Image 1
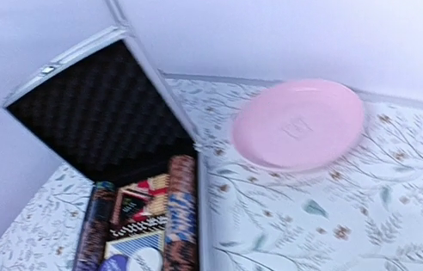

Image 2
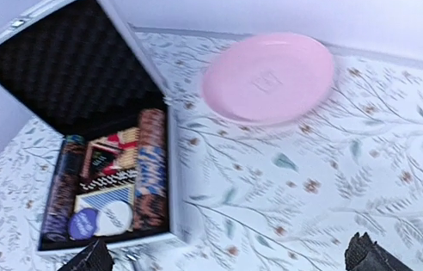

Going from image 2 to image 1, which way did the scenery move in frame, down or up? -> Down
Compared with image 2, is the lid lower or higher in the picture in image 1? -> Lower
